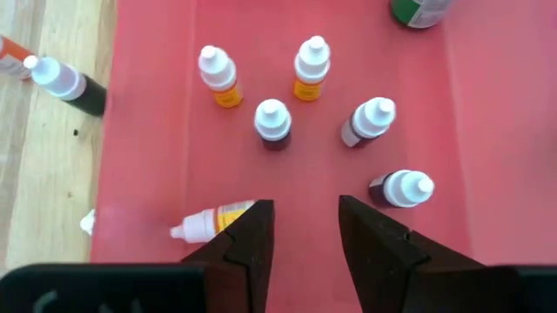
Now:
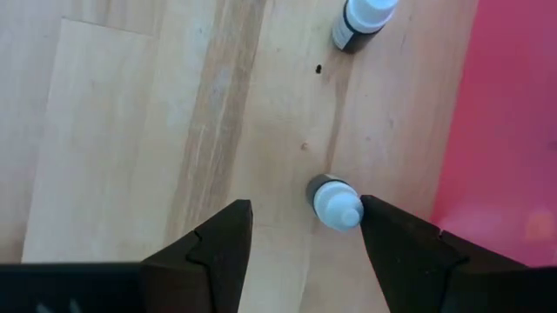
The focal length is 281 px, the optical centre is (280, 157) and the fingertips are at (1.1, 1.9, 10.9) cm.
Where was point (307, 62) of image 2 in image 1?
[67, 129]
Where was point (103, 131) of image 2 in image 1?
out of view
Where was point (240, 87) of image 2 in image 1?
[15, 159]
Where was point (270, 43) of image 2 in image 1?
[36, 120]
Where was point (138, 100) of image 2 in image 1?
out of view
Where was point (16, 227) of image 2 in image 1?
out of view
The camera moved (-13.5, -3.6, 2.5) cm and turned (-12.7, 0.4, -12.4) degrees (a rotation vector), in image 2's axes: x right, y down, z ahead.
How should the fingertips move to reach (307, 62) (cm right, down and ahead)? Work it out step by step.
Match in image 1: (67, 129)
Lens distortion: small
With the camera's turn undone = (67, 129) rotated by (12.7, -0.4, 12.4) degrees = (68, 14)
Parallax in x = 68 - 307 = -239 px
Pixels from centre = 68 - 280 = -212 px
Depth = (focal length * move right - pixels from centre * move ahead) / parallax = (281 * (-13.5) - (-212) * 2.5) / (-239) = (-3793.5 - (-530)) / (-239) = -3263.5 / (-239) = 13.7 cm
Right of the camera = (x - centre x) * depth / focal length = (307 - 280) * 13.7 / 281 = 1.3 cm
Down from the camera = (y - centre y) * depth / focal length = (62 - 157) * 13.7 / 281 = -4.6 cm
From the fingertips = (right, down, depth) - fingertips = (1.3, -4.6, 13.7) - (1.1, 1.9, 10.9) = (0.2, -6.5, 2.8) cm
Between the fingers? no
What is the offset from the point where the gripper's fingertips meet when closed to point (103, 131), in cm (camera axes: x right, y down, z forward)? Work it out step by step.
Match in image 1: out of view, so can't triangulate
Estimated depth: about 13.3 cm
Right of the camera = (x - centre x) * depth / focal length = (103 - 280) * 13.3 / 281 = -8.4 cm
Down from the camera = (y - centre y) * depth / focal length = (131 - 157) * 13.3 / 281 = -1.2 cm
From the fingertips = (right, down, depth) - fingertips = (-8.4, -1.2, 13.3) - (1.1, 1.9, 10.9) = (-9.5, -3.1, 2.4) cm
Between the fingers? no
